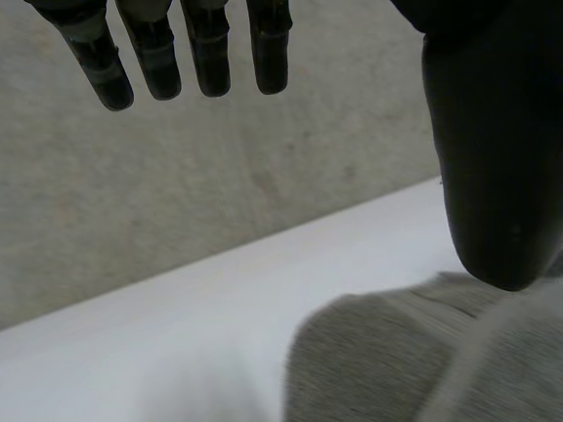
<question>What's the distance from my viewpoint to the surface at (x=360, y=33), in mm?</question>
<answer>745</answer>
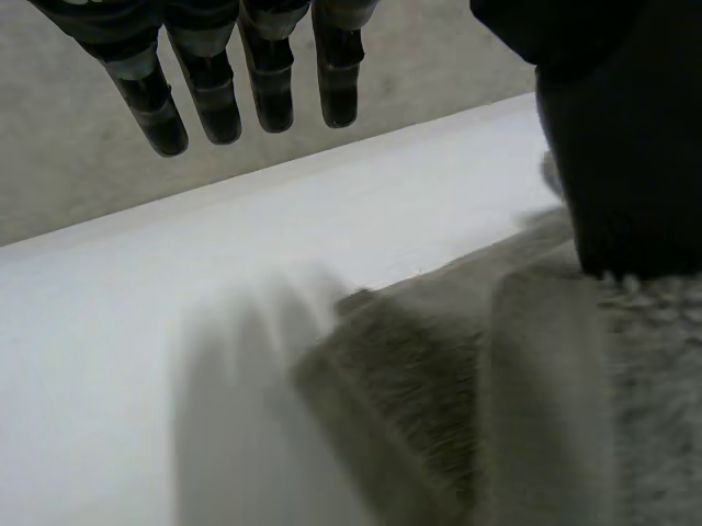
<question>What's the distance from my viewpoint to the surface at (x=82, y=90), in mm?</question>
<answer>544</answer>
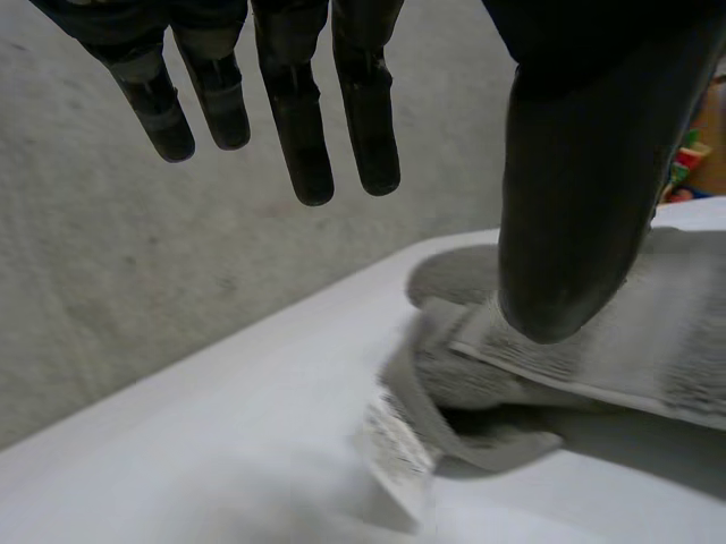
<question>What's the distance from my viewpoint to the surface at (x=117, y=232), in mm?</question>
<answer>573</answer>
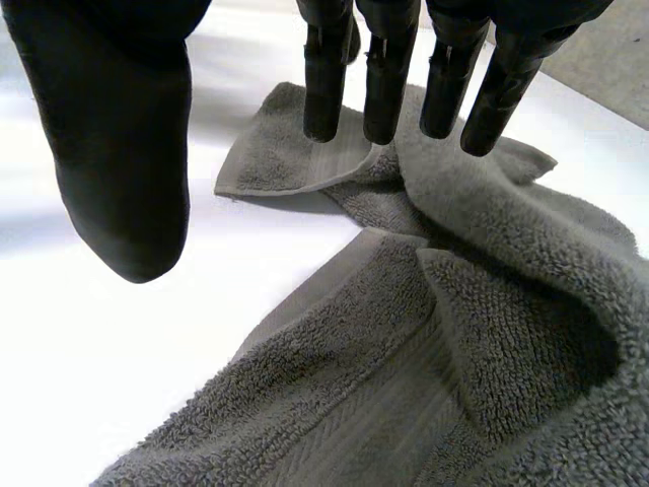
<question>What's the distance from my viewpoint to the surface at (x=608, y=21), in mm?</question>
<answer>653</answer>
